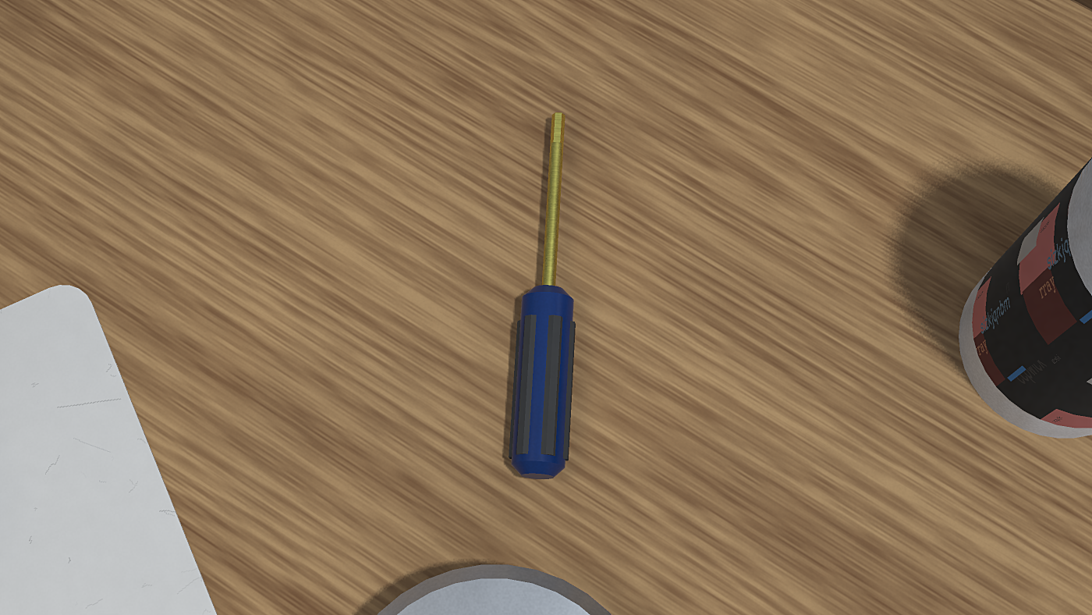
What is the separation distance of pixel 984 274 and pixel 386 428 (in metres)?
0.184

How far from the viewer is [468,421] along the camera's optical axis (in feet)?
1.362

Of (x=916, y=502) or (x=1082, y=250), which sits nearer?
(x=1082, y=250)

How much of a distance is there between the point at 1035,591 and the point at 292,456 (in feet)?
0.705

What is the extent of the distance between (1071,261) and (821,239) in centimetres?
11.0

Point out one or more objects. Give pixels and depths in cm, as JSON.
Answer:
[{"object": "screwdriver", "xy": [544, 350], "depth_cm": 40.4}]

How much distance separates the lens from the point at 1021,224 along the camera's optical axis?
42.9cm

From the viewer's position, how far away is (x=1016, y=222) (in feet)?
1.409

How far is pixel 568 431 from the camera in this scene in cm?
40.3

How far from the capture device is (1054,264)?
1.105 feet

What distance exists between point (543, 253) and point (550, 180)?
2.2 cm

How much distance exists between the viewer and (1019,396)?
39.2cm

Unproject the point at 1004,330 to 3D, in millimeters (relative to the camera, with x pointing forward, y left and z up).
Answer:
(378, -122, -6)

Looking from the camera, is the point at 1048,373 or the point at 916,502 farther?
the point at 916,502

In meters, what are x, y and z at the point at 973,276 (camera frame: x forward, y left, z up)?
(0.425, -0.128, 0.009)

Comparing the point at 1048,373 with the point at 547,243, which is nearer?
the point at 1048,373

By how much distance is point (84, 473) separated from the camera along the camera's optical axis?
1.351 ft

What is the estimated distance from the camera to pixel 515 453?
39.9cm
